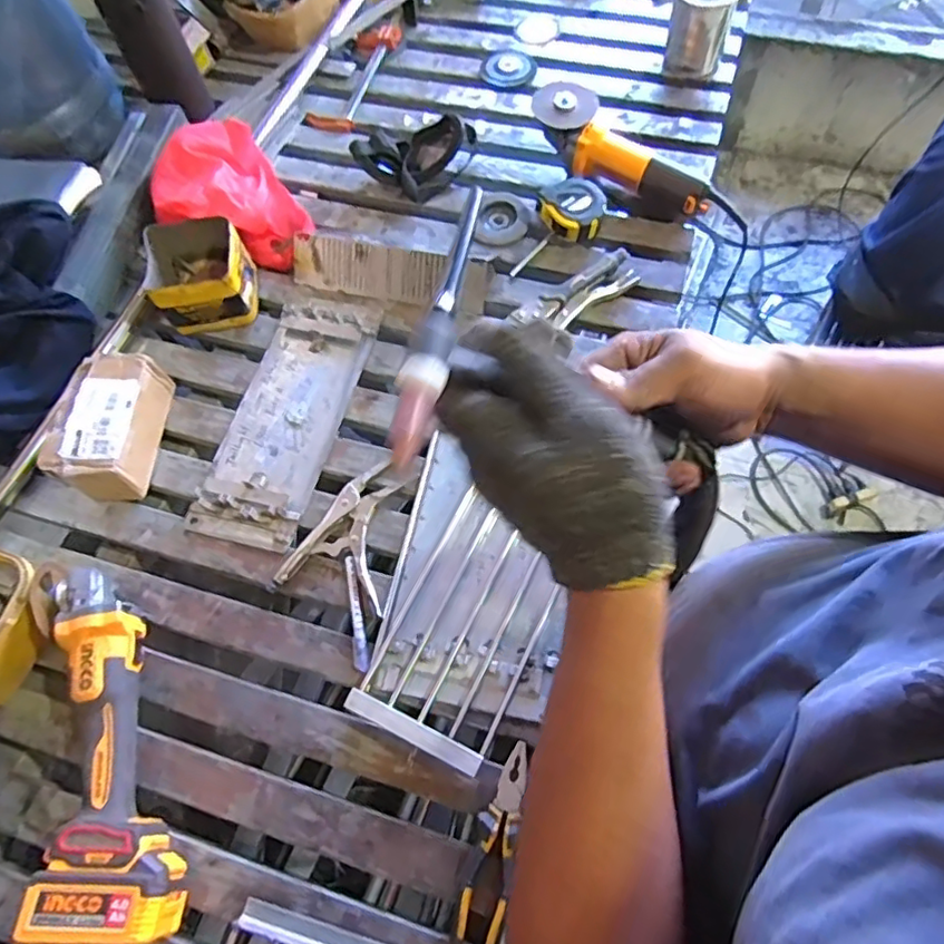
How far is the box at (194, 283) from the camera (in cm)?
87.3
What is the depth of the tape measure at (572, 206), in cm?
90.9
